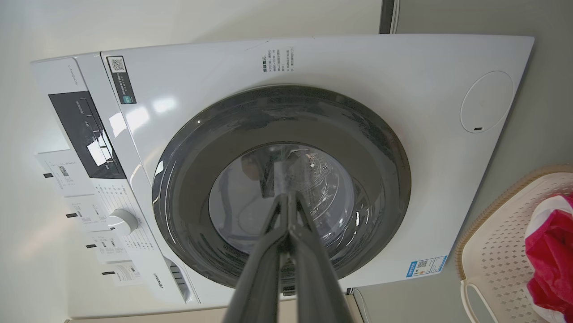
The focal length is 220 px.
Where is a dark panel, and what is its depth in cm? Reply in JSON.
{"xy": [85, 135], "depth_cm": 36.2}
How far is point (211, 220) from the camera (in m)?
0.441
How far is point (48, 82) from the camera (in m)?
0.319
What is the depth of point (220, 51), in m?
0.318
